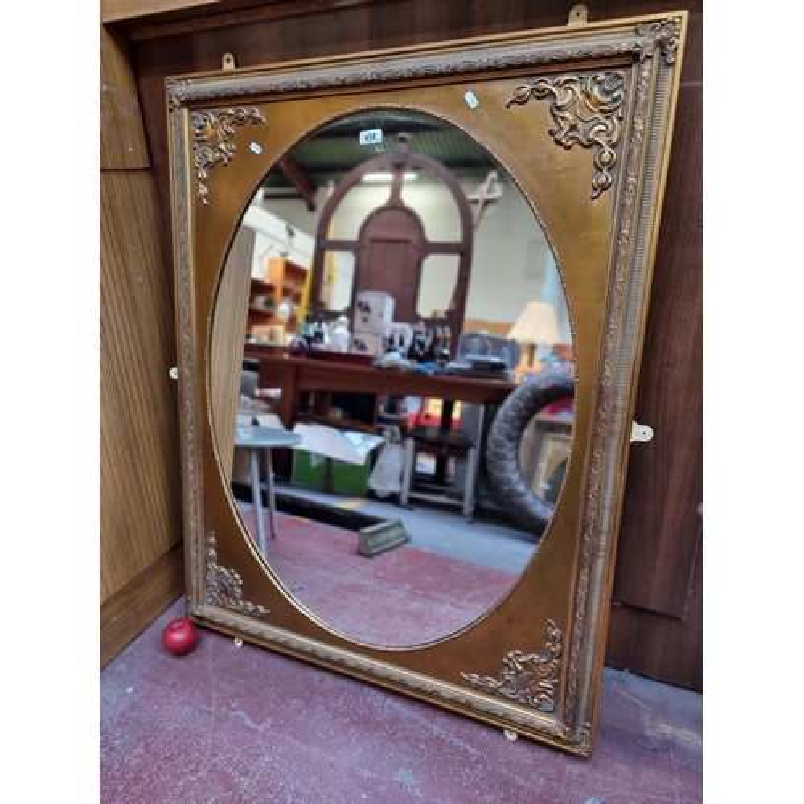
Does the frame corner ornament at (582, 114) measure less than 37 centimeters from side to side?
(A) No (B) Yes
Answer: (B)
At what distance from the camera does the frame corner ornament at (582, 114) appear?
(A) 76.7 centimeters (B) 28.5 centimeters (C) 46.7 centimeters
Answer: (A)
